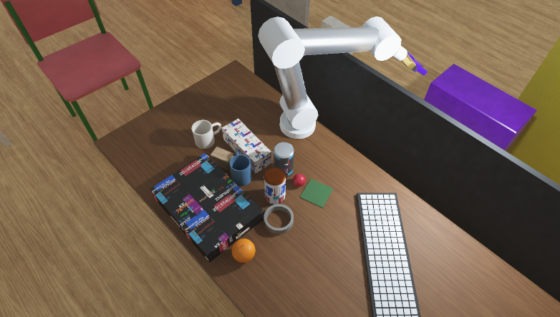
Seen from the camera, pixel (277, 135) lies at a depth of 1.47 m.
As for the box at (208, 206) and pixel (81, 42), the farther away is pixel (81, 42).
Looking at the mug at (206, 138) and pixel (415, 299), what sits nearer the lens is pixel (415, 299).
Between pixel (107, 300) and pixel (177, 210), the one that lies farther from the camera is pixel (107, 300).
